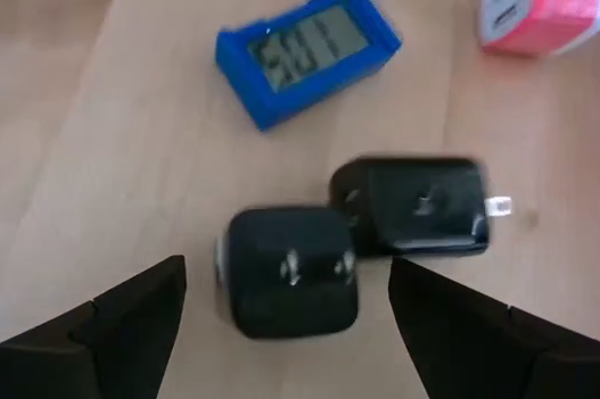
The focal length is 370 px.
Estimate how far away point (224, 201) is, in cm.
13.0
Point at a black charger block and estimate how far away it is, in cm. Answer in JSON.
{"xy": [409, 199], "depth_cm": 10.8}
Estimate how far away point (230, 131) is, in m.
0.136
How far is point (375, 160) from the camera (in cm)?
11.2
